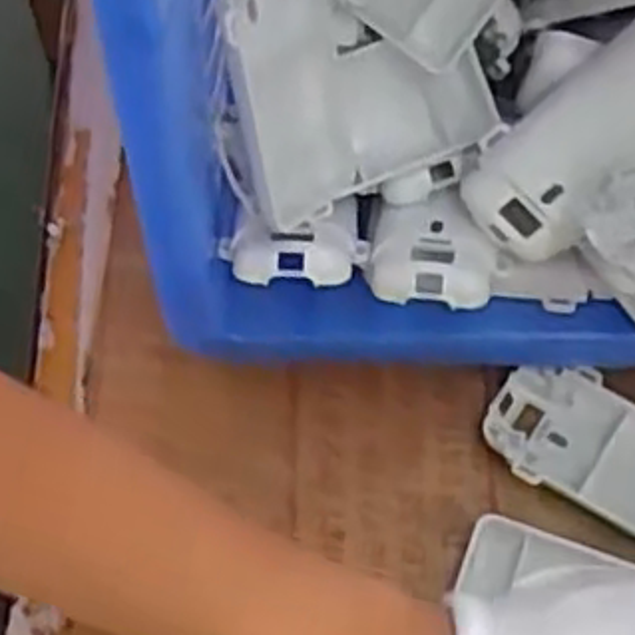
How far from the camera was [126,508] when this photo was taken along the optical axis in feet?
1.236

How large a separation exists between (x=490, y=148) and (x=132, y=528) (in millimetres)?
174

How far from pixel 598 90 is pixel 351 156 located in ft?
0.279

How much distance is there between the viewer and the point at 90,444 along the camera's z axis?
15.34 inches

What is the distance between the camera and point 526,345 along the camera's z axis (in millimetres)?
444

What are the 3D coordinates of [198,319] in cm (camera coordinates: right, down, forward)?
(-4.4, 0.1, 43.8)

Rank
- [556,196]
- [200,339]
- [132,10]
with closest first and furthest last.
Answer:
[132,10] → [556,196] → [200,339]

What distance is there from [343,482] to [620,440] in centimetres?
10.5

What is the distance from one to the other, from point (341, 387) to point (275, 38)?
0.146 meters

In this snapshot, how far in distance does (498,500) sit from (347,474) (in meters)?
0.057

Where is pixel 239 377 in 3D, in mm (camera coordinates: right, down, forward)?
(-31, 24, 479)

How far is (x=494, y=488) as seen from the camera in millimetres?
459

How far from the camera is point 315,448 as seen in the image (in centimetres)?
47.0

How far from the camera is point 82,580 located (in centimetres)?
37.7

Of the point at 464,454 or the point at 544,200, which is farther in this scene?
the point at 464,454

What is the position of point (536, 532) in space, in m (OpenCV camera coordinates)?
(0.078, 0.078, 0.440)

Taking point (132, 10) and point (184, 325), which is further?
point (184, 325)

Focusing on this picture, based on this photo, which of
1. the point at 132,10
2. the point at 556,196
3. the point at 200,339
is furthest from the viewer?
the point at 200,339

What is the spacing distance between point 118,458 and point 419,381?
14.4cm

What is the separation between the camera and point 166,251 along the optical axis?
40.6 centimetres

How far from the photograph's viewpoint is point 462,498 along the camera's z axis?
1.514 ft

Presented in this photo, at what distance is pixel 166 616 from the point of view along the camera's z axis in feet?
1.201
